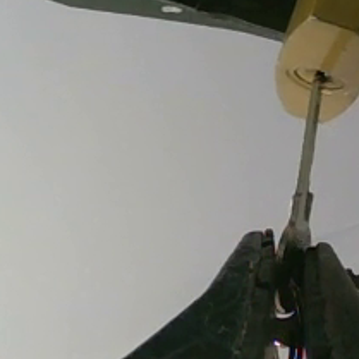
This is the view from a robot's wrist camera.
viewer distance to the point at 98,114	0.714 m
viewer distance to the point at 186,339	0.092 m
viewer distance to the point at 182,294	0.727 m
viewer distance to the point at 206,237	0.716 m
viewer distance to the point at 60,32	0.708 m
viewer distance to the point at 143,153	0.714 m
